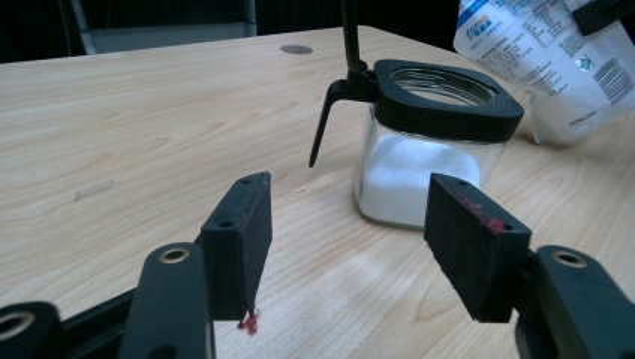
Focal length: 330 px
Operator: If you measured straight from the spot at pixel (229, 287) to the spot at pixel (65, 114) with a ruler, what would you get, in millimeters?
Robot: 293 millimeters
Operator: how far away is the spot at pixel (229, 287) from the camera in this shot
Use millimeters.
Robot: 72 millimeters
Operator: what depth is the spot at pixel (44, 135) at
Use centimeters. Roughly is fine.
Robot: 25 centimeters
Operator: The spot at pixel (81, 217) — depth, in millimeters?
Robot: 185 millimeters
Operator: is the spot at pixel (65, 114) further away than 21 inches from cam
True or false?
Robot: false
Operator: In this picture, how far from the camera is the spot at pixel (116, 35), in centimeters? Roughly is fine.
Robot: 134 centimeters
